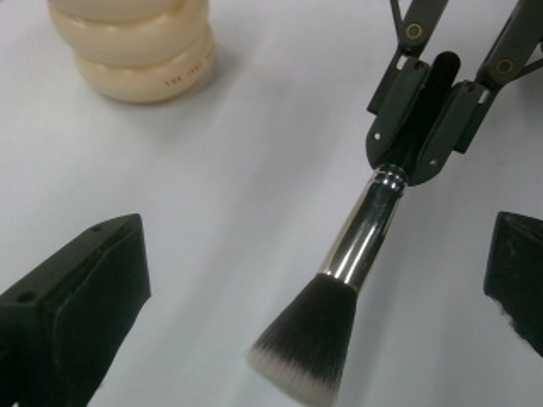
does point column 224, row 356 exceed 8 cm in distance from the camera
Yes
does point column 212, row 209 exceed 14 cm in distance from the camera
Yes
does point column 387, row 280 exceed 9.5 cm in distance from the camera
Yes
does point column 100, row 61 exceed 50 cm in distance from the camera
No
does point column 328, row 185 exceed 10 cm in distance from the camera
Yes
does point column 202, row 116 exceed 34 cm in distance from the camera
No
